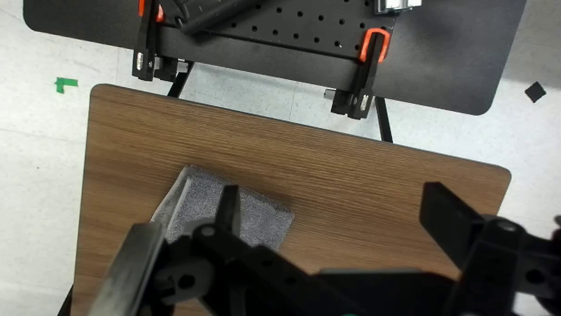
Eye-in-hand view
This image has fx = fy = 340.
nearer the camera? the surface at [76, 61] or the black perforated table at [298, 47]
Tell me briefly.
The black perforated table at [298, 47], I think.
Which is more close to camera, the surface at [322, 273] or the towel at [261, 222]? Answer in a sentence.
It looks like the surface at [322, 273] is nearer.
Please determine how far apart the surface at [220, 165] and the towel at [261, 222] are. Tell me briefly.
10.1cm
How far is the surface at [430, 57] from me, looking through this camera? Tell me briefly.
Approximately 42.8cm.
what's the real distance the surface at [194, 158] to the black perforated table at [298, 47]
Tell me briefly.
About 21.2cm apart.
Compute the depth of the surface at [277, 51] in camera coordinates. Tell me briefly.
Estimated at 42.6cm.
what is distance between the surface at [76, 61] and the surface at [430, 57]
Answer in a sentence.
I'd say 112.1cm.
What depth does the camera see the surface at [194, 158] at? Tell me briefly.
48.6cm, roughly.
